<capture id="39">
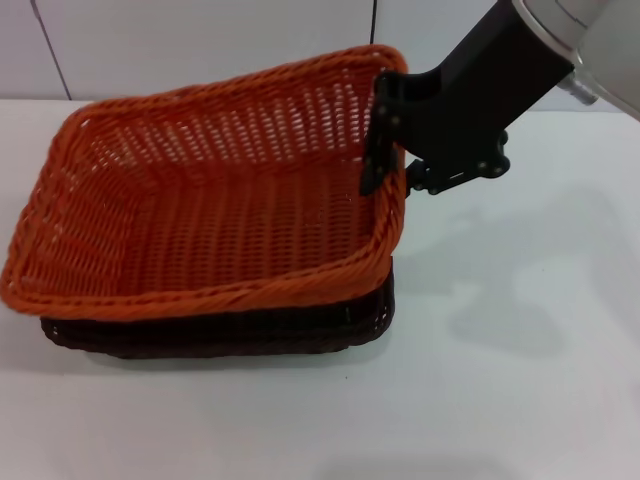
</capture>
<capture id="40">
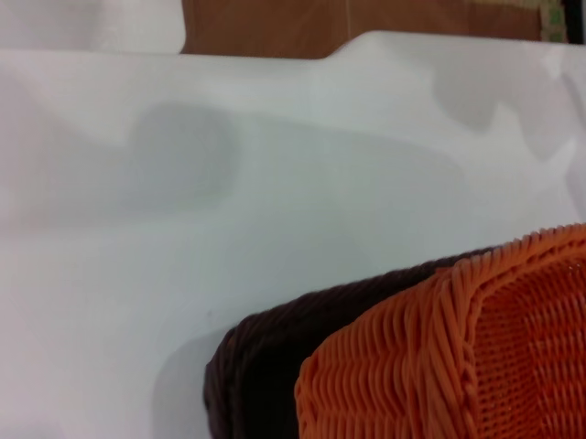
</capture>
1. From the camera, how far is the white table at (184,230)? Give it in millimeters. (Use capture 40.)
373 mm.
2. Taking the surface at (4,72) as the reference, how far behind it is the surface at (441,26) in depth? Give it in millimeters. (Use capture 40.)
997 mm.
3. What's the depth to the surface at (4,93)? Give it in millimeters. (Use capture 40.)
322 mm.
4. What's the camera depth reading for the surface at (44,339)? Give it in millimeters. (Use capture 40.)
333 mm.
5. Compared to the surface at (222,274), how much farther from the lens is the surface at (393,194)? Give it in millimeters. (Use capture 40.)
73 mm.
